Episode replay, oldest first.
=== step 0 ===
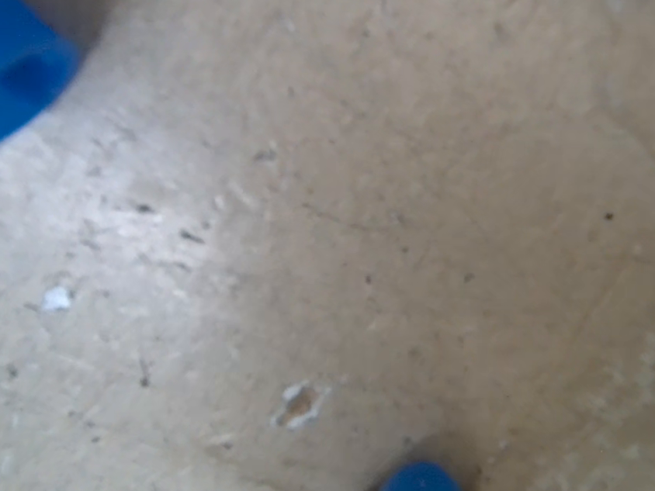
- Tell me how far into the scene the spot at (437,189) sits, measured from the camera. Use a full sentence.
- The spot at (437,189) has a depth from the camera of 71 mm.
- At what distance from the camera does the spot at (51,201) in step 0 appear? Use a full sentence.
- The photo places the spot at (51,201) in step 0 at a depth of 76 mm.
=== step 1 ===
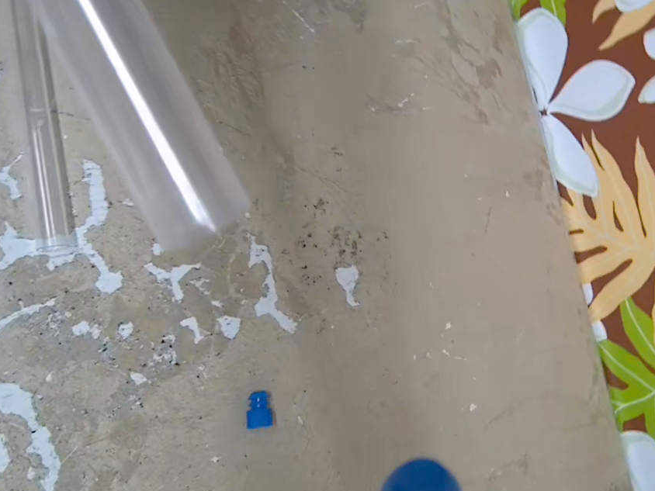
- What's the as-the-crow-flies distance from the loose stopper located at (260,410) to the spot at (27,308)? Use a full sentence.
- distance from the loose stopper located at (260,410) to the spot at (27,308) is roughly 135 mm
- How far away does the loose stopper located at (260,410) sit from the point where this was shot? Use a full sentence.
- From the lens, the loose stopper located at (260,410) is about 337 mm away.
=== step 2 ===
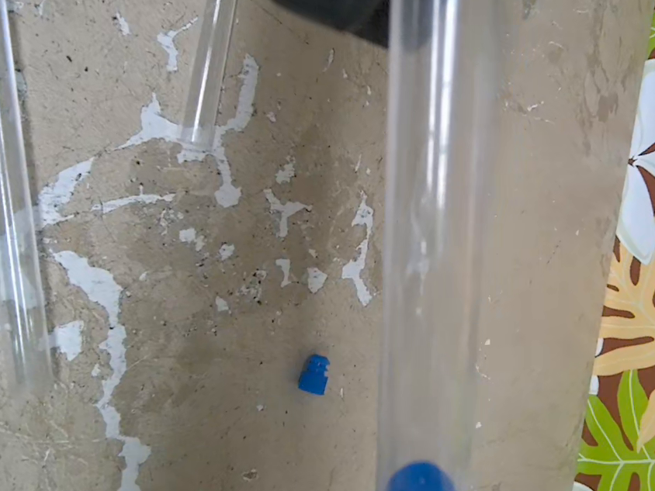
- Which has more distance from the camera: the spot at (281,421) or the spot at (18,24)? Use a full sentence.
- Seen from the camera, of the spot at (18,24) and the spot at (281,421) the further one is the spot at (281,421).
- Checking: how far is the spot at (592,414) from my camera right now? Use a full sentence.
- Along the camera's viewing axis, the spot at (592,414) is 615 mm out.
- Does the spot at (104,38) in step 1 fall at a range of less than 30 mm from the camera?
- no
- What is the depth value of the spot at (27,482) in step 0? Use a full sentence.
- The distance from the camera to the spot at (27,482) in step 0 comes out to 97 mm.
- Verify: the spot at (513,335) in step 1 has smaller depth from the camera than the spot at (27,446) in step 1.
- no
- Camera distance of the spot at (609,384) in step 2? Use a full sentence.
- From the look of it, the spot at (609,384) in step 2 is 599 mm from the camera.
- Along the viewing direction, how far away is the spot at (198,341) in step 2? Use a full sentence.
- Looking through the camera, the spot at (198,341) in step 2 is about 281 mm away.
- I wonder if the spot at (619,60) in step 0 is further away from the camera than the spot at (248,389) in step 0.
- no
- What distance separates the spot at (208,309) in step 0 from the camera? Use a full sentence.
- From where the picture was taken, the spot at (208,309) in step 0 is about 81 mm away.
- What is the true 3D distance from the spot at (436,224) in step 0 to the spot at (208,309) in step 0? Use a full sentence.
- The vector from the spot at (436,224) in step 0 to the spot at (208,309) in step 0 has a length of 35 mm.
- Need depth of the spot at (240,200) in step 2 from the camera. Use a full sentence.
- The range from the camera to the spot at (240,200) in step 2 is 281 mm.
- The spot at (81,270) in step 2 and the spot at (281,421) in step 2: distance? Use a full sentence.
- Measured point to point, the spot at (81,270) in step 2 and the spot at (281,421) in step 2 are 139 mm apart.
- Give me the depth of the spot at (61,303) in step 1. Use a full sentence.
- The distance from the camera to the spot at (61,303) in step 1 is 306 mm.
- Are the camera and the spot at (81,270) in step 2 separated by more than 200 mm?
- yes
